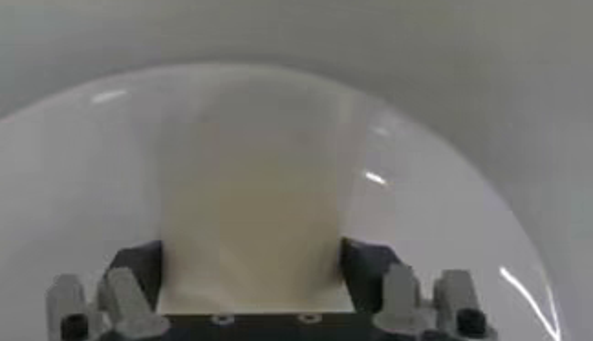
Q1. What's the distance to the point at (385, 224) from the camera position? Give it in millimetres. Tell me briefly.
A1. From the lens, the point at (385, 224) is about 249 millimetres away.

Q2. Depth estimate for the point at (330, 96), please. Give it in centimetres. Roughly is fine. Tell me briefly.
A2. Relative to the camera, the point at (330, 96) sits at a depth of 23 centimetres.

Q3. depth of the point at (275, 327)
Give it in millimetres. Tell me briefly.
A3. The point at (275, 327) lies at roughly 162 millimetres from the camera.

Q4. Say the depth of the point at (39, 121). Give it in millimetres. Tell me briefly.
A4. The depth of the point at (39, 121) is 190 millimetres.

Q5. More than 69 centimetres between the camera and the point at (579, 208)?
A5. Nope.

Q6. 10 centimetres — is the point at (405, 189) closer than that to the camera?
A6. Nope.

